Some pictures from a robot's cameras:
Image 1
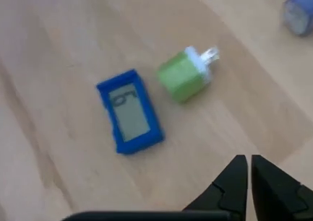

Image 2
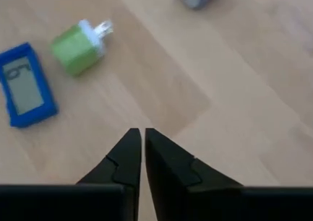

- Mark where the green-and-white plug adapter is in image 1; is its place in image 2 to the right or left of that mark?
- left
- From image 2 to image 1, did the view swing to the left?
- yes
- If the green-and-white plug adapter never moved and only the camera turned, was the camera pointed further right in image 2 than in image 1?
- yes
